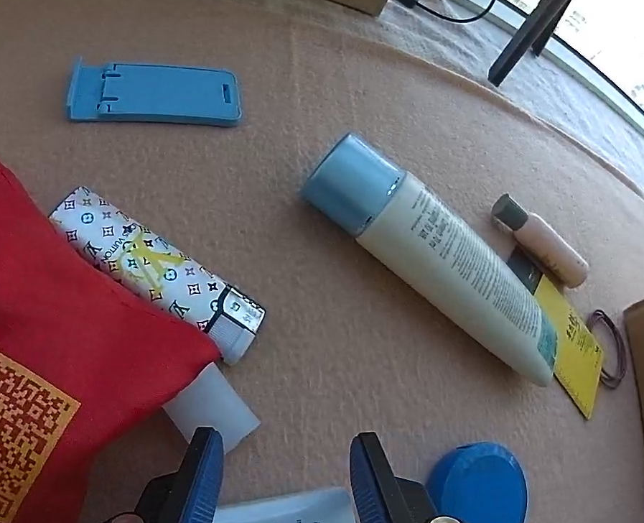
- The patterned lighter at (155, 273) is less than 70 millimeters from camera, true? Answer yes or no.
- no
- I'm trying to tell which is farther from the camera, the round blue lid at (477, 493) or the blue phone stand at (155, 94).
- the blue phone stand
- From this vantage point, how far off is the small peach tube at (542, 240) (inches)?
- approx. 9.1 inches
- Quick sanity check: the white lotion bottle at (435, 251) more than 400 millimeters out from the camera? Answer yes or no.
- no
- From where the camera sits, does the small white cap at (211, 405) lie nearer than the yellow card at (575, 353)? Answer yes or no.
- yes
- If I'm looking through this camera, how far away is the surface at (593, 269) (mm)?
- approx. 277 millimeters
